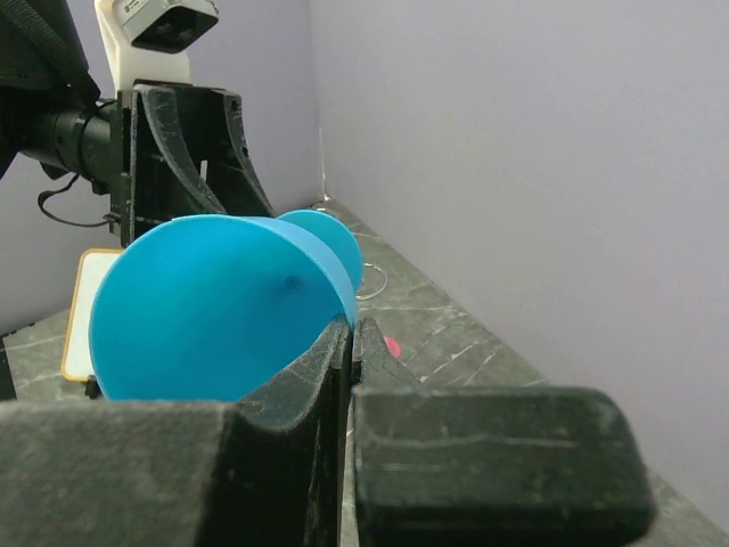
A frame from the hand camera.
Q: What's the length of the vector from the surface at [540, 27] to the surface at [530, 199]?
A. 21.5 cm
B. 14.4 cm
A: A
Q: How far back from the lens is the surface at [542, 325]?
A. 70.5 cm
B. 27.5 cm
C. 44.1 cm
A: A
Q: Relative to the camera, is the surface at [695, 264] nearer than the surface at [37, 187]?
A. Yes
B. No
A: A
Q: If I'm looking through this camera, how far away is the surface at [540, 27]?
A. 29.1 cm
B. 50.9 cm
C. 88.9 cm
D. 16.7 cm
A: B
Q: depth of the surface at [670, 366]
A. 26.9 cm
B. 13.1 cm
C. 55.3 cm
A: C
